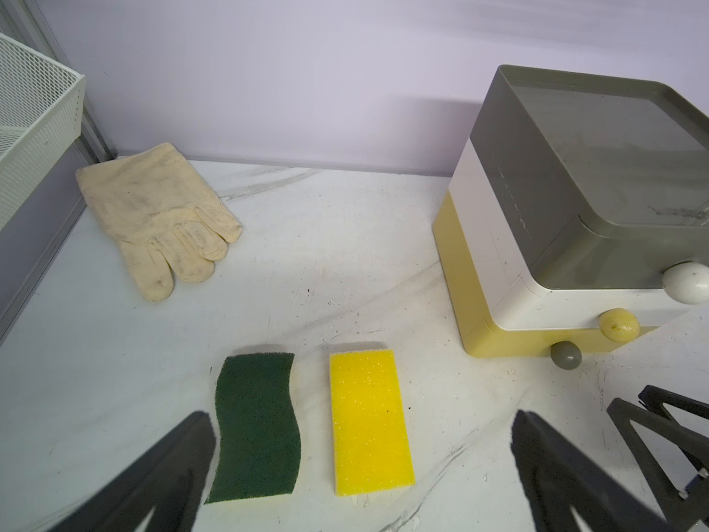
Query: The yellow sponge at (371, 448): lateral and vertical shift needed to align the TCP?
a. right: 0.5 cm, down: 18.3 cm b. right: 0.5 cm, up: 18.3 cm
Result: a.
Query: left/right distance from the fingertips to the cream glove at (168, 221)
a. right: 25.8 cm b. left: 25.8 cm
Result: b.
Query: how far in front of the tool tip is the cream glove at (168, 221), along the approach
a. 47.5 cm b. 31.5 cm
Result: b.
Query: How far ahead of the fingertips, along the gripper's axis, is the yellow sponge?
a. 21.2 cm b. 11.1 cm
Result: b.
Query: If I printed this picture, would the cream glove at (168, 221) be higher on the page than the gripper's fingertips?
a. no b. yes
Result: b.
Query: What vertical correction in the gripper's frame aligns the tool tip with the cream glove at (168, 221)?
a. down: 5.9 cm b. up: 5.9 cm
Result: a.
